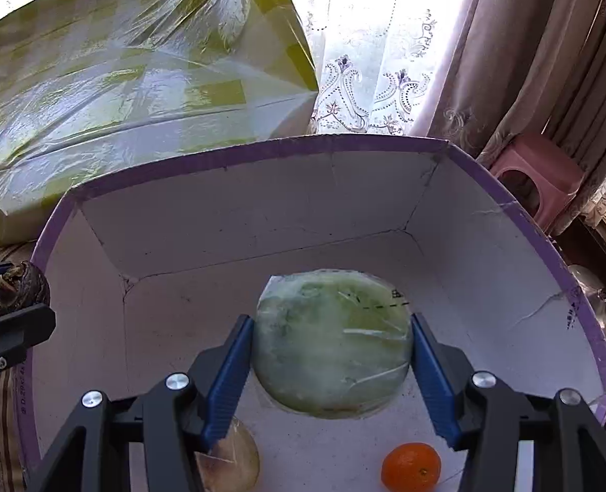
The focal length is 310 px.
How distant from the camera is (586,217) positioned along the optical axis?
101.5 centimetres

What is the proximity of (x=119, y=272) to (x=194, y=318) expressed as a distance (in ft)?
0.26

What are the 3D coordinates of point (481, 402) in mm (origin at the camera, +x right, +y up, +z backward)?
(45, -41, -63)

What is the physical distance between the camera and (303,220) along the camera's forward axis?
0.861ft

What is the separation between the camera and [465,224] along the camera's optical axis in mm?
234

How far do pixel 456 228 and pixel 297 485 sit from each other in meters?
0.24

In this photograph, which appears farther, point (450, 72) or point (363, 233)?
point (450, 72)

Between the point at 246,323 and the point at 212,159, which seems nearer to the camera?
the point at 246,323

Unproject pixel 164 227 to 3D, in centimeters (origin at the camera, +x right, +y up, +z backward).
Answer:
(-10.4, 1.4, -21.7)

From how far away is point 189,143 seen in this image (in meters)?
0.20

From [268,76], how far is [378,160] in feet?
0.44

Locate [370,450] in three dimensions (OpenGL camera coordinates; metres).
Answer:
(0.044, -0.145, -0.182)

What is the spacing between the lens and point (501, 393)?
0.202 ft

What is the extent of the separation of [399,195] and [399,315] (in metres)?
0.19

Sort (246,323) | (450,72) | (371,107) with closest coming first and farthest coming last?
(246,323)
(450,72)
(371,107)

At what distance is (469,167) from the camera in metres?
0.21

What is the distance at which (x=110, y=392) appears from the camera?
0.17 m

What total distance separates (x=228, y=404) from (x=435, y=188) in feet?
0.80

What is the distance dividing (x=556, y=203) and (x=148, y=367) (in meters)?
1.06

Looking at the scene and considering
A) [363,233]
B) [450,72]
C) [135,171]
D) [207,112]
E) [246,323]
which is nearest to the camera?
[246,323]

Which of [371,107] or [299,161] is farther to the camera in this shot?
[371,107]

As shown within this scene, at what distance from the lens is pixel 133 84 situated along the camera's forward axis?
10.57 inches

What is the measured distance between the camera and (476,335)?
0.23 meters
